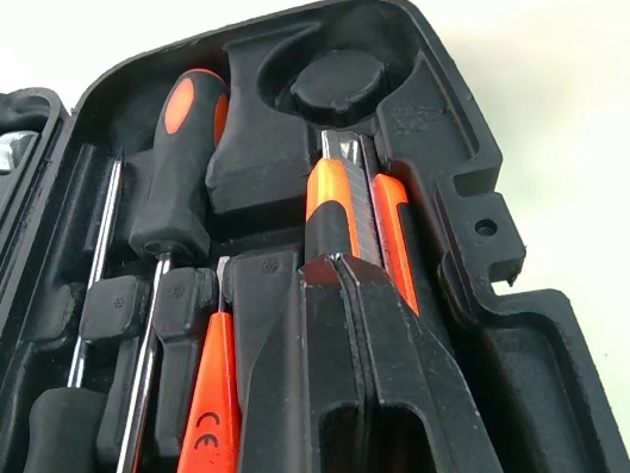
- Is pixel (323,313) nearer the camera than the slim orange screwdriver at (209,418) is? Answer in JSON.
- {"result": true}
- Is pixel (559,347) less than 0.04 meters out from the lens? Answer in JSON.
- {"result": false}
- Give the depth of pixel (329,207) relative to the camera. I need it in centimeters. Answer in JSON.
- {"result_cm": 11.2}
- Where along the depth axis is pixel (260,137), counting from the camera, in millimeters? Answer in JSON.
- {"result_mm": 149}
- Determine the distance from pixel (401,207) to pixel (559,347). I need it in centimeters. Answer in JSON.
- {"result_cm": 5.0}
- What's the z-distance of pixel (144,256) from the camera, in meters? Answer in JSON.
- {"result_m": 0.137}
